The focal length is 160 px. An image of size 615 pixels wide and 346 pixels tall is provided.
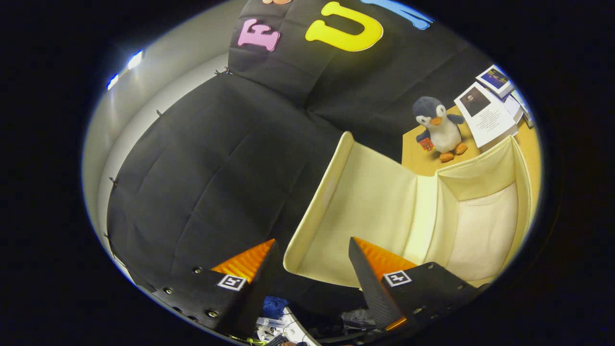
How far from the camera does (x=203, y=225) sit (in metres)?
0.531

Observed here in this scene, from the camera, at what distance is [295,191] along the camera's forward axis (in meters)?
0.736

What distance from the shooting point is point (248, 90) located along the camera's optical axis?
2.531 feet

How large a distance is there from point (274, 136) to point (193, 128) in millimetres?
451

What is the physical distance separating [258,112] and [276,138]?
0.706 feet

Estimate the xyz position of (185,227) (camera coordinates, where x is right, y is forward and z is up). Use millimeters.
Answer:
(-552, 492, -242)

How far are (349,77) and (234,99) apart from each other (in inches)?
25.45

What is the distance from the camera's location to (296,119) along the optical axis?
0.833 m

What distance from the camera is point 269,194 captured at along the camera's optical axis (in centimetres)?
67.9

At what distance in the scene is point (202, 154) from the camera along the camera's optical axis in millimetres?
599

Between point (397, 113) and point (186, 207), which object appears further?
point (397, 113)

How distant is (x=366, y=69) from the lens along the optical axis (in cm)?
52.4

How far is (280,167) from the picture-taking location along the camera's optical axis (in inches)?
28.88

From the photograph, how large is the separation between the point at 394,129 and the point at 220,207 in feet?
3.259

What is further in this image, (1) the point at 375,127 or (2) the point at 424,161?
(1) the point at 375,127

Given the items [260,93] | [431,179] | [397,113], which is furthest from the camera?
[260,93]

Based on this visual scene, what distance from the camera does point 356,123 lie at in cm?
87.1

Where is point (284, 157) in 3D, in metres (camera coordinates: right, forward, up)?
(-0.135, 0.758, 0.123)

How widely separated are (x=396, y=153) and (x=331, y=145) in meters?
0.445

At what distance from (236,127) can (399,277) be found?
33.43 inches

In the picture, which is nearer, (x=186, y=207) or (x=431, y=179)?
(x=431, y=179)

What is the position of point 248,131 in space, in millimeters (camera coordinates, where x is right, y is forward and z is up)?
(-322, 715, 273)

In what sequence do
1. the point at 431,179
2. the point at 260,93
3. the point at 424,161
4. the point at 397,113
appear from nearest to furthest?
the point at 431,179 < the point at 424,161 < the point at 397,113 < the point at 260,93
